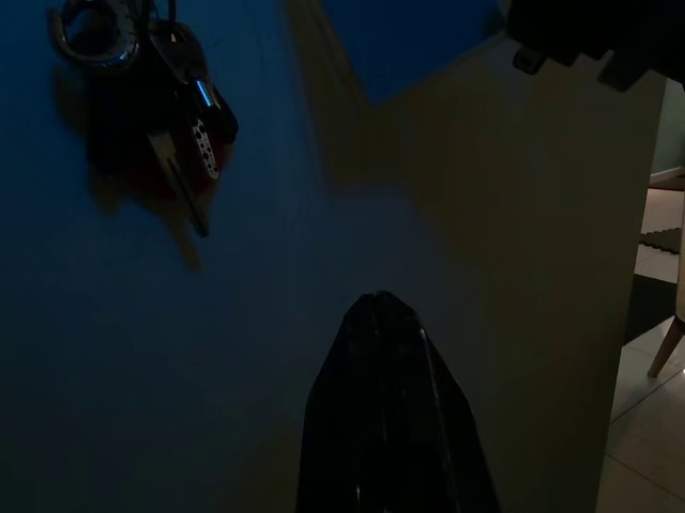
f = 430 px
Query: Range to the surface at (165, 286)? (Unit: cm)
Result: Around 16.8cm.
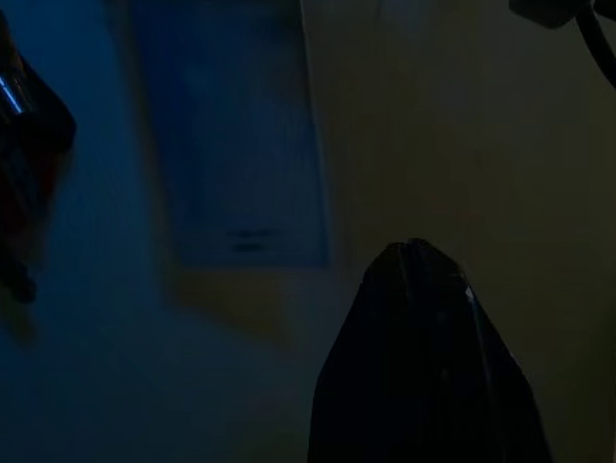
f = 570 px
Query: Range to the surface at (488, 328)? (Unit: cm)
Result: Around 8.5cm.
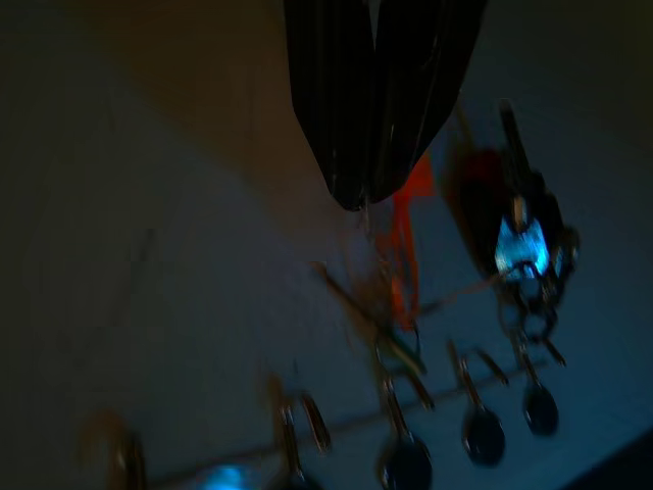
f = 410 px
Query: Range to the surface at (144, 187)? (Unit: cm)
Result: Around 10.7cm.
